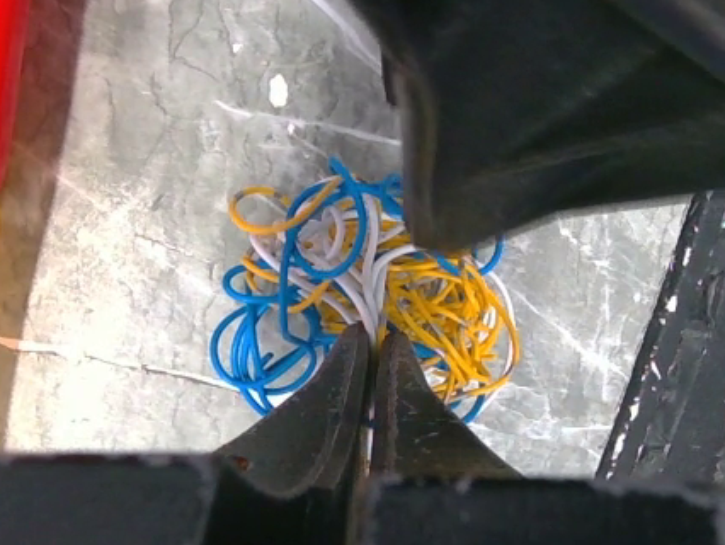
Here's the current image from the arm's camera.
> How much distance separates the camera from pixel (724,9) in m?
about 0.064 metres
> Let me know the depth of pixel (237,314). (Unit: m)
about 0.189 metres
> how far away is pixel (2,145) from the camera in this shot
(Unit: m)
about 0.150 metres
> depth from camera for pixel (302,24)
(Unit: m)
about 0.180 metres
